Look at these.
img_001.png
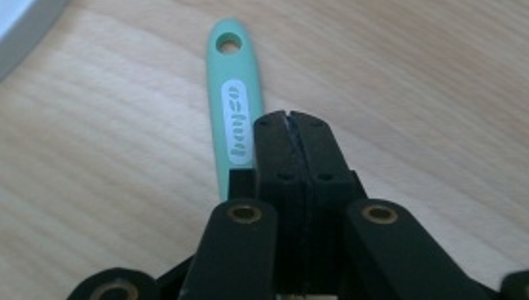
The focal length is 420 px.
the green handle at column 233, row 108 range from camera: 11.5 cm
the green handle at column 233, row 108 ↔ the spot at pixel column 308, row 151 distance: 3.8 cm
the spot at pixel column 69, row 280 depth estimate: 11.2 cm
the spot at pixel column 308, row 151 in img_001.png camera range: 8.3 cm
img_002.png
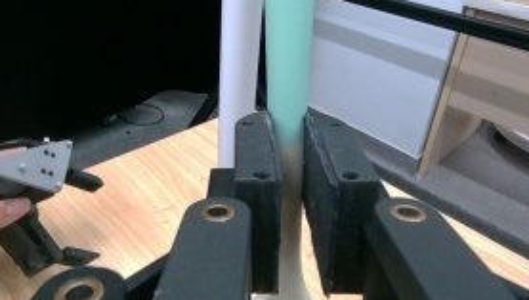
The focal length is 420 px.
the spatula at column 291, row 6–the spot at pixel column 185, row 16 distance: 184.3 cm
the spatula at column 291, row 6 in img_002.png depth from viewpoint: 8.2 cm
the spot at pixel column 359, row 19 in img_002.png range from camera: 162.0 cm
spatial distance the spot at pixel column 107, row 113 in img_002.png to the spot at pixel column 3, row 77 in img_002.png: 45.2 cm
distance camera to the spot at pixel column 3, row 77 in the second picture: 137.0 cm
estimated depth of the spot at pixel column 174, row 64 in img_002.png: 188.1 cm
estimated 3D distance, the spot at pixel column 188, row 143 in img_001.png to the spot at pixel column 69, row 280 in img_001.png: 4.8 cm
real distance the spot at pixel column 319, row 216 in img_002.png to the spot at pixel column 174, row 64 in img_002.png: 188.8 cm
